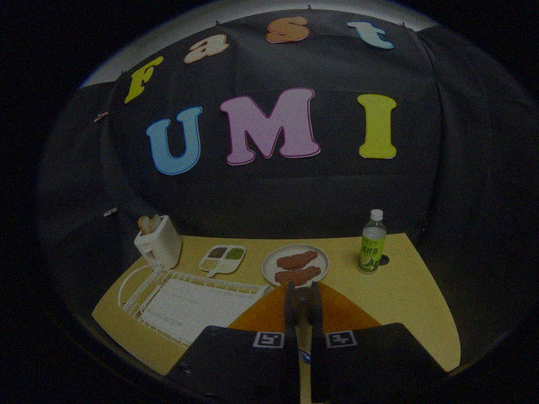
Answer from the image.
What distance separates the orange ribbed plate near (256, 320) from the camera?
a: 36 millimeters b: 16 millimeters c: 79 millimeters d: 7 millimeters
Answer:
c
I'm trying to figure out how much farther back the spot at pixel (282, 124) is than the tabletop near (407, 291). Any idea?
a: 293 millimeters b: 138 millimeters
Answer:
a
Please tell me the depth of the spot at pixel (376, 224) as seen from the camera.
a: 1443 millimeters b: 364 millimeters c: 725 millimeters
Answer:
b
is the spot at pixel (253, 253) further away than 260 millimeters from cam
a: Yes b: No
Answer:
a
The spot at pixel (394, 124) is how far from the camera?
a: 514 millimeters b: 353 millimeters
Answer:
a
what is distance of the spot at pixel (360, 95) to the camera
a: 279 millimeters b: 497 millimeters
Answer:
b
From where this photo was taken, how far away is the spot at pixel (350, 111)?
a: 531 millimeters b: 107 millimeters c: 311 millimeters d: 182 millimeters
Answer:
a
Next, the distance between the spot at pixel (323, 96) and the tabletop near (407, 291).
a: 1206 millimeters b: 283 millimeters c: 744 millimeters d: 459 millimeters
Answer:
c
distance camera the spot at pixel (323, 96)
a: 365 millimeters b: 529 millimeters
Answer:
b
